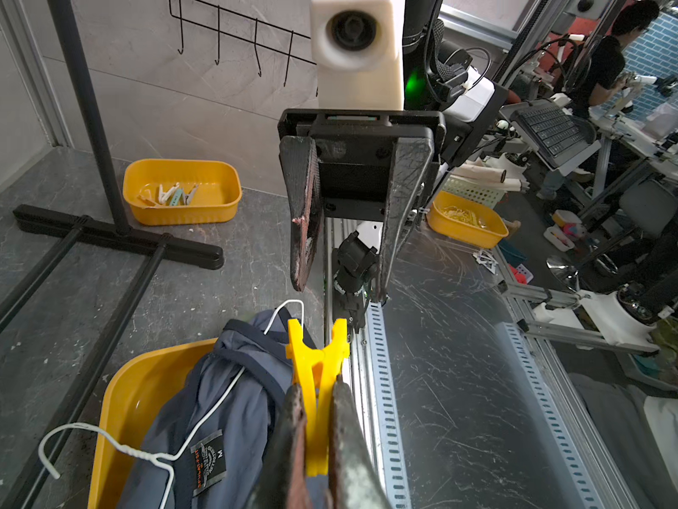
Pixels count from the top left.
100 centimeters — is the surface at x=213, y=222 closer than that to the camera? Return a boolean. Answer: True
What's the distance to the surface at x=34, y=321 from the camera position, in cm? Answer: Approximately 42 centimeters
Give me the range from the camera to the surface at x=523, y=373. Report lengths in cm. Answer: Approximately 69 centimeters
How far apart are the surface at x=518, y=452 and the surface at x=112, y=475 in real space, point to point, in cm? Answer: Approximately 65 centimeters
